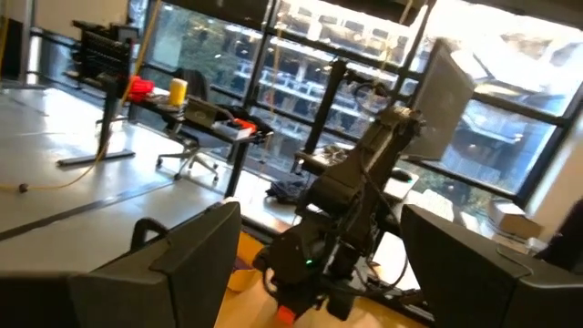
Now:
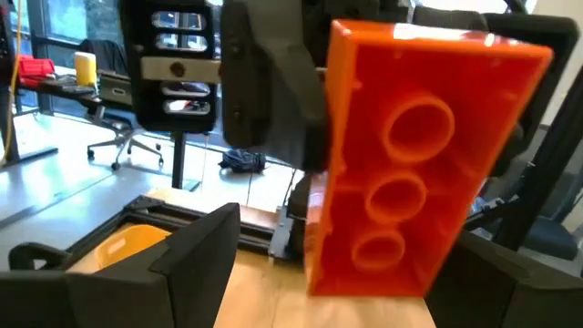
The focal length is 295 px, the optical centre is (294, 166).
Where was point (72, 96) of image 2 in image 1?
[162, 112]
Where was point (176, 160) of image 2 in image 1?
[231, 182]
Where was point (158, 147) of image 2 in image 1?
[215, 166]
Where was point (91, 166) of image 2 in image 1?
[157, 173]
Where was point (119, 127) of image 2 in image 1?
[188, 143]
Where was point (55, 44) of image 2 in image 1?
[153, 68]
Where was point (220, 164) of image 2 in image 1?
[268, 192]
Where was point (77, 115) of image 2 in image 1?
[157, 127]
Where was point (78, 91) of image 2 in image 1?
[168, 109]
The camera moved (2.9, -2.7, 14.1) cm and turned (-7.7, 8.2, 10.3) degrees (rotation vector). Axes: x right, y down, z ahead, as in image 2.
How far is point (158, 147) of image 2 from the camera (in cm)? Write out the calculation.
Same point in image 1: (215, 166)
Lens distortion: small
With the camera's turn undone = (215, 166) rotated by (7.7, -8.2, -10.3) degrees = (165, 144)
Disparity in x = 165 - 158 = 7 px, too small to triangulate
Depth by eye ≈ 317.3 cm
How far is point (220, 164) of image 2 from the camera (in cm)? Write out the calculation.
Same point in image 1: (268, 192)
Lens distortion: small
With the camera's turn undone = (268, 192) rotated by (7.7, -8.2, -10.3) degrees = (227, 161)
Disparity in x = 227 - 220 = 7 px, too small to triangulate
Depth by eye ≈ 306.7 cm
